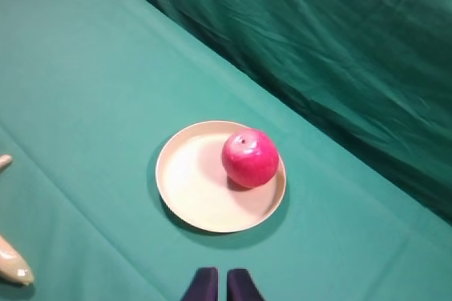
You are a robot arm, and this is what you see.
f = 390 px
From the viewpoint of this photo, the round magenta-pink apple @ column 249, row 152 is 52.4 centimeters away.
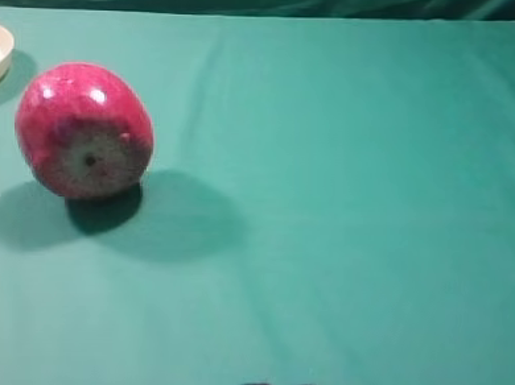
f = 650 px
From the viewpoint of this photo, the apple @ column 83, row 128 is 36.1 centimeters away.
